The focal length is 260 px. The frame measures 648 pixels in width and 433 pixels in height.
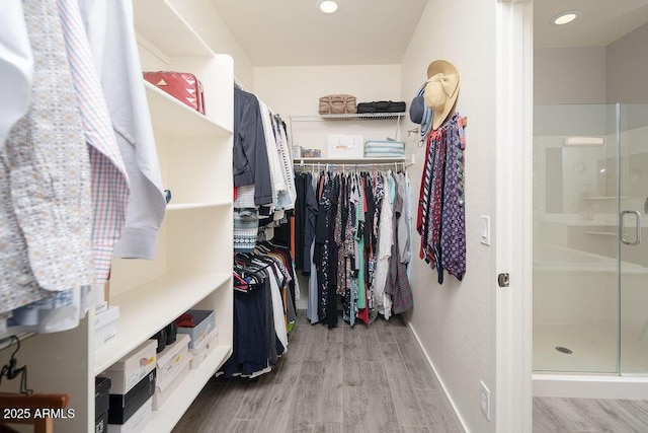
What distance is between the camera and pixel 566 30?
216 centimetres

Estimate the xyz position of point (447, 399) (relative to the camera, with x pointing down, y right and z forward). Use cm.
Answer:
(102, 69, 149)

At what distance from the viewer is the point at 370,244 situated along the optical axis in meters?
2.37

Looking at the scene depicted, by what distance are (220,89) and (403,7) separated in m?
1.53

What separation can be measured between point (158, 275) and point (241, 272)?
1.40 feet

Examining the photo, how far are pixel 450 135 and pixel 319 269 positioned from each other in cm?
155

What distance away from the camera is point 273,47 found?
2471mm

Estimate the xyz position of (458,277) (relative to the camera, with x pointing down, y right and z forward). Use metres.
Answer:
(0.31, 0.68, 1.34)

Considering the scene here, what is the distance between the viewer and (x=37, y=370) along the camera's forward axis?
0.64 meters

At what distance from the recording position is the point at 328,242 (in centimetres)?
240

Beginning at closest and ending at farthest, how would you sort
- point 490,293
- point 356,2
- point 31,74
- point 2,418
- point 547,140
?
point 31,74 < point 2,418 < point 490,293 < point 356,2 < point 547,140

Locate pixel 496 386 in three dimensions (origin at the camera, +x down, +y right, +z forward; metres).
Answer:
(0.66, 0.67, 1.02)

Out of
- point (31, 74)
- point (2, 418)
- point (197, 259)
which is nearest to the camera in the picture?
point (31, 74)

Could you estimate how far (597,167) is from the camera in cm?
223

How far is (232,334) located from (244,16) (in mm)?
2284

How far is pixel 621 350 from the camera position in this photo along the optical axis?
179 centimetres

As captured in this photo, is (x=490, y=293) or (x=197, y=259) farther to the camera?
(x=197, y=259)

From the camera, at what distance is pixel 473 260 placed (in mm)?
1226

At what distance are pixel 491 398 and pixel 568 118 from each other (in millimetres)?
2363

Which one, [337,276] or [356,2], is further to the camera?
[337,276]

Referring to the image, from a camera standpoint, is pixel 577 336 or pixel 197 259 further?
pixel 577 336

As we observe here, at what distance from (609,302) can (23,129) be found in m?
3.46

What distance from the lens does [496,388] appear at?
1023mm
